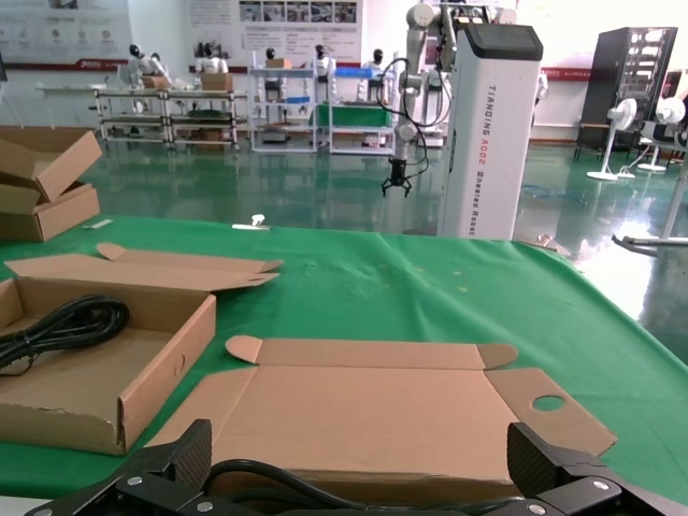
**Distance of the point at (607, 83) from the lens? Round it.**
448 cm.

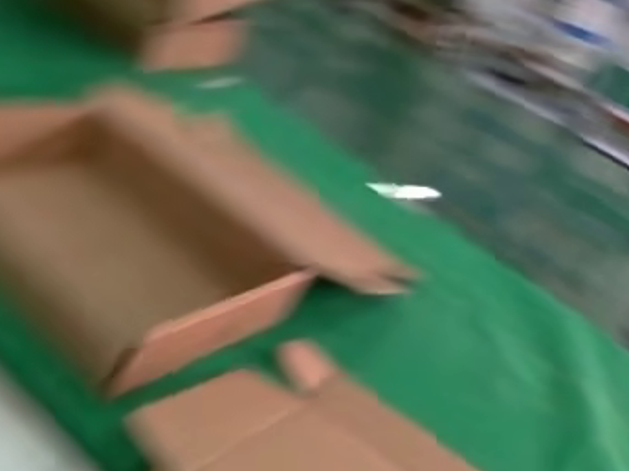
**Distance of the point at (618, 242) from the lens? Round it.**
349 cm.

